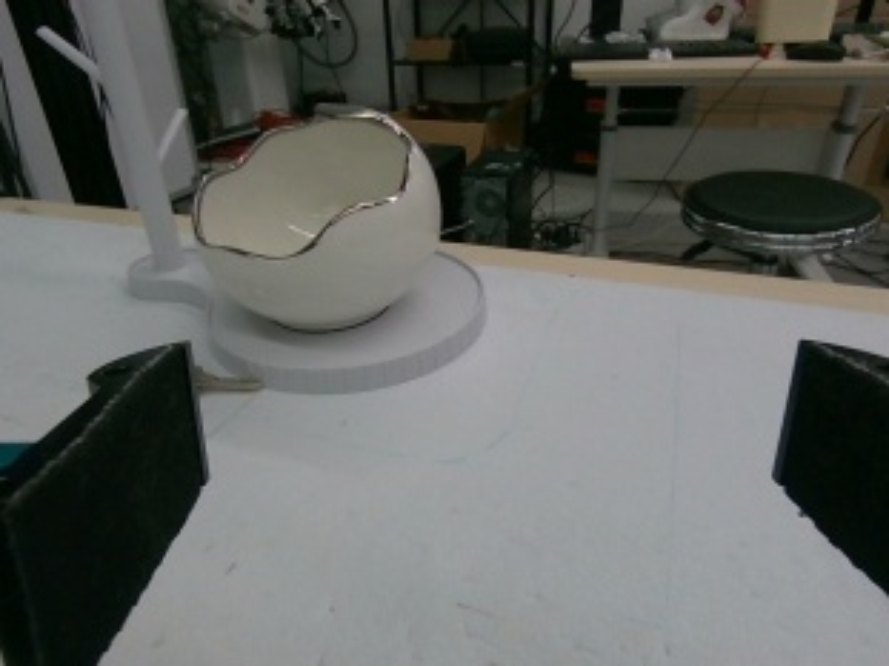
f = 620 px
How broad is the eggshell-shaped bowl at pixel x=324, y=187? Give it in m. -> around 0.126 m
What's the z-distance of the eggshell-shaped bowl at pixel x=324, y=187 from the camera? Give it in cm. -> around 38.5 cm
